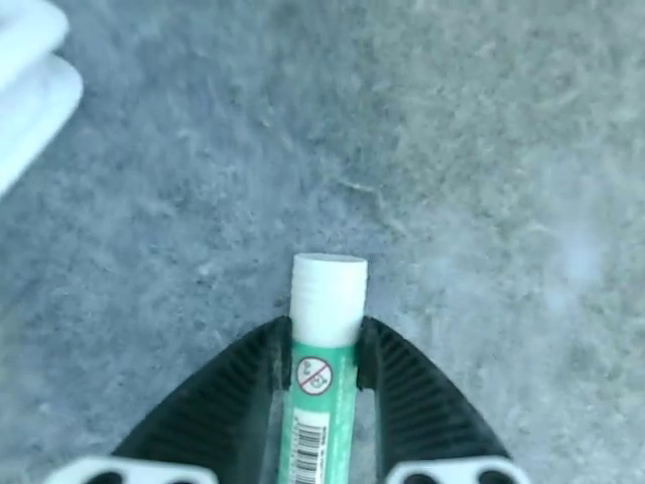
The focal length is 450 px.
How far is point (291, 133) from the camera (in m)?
0.122
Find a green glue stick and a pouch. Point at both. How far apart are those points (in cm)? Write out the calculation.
Green glue stick: at (328, 296), depth ≈ 11.2 cm
Pouch: at (29, 71), depth ≈ 11.4 cm
Offset across the image ≈ 9.4 cm
Depth offset = 11.4 - 11.2 = 0.2 cm
Distance = √(offset across the image² + depth offset²) = √(9.4² + 0.2²) = 9.4 cm
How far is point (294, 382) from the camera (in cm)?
11.6
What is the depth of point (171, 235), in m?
0.125
